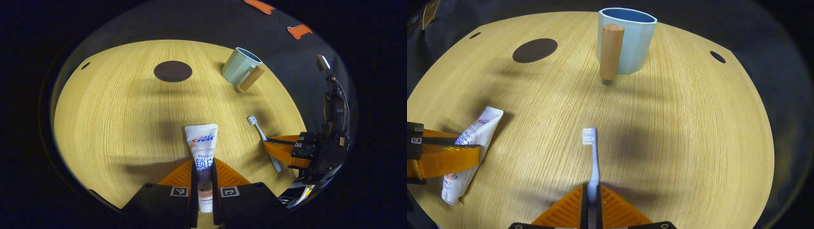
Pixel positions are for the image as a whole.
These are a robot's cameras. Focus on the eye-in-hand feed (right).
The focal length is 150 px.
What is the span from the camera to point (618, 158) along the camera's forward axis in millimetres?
176

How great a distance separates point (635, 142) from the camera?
0.625ft

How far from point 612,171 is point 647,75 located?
18.7cm

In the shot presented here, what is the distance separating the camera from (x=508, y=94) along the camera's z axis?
20.9 cm

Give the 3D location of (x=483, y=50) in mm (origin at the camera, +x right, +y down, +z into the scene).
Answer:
(-354, -227, 280)

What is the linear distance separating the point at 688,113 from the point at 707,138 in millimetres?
57

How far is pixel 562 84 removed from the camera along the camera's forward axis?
0.227 metres

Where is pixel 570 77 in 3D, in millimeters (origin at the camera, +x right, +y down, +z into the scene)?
(-63, -69, 235)

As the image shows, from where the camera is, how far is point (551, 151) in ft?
0.566

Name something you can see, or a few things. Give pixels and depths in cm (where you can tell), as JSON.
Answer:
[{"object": "cup", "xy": [628, 41]}, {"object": "toothbrush", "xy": [594, 174], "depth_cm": 15.3}]

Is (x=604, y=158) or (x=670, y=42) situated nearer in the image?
(x=604, y=158)

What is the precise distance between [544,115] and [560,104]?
29 millimetres

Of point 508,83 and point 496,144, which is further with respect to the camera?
point 508,83

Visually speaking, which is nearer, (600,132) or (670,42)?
(600,132)

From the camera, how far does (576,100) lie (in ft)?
0.703

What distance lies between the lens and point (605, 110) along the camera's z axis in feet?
0.686

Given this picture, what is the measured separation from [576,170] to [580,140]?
44 millimetres

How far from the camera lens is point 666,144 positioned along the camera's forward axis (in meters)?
0.195
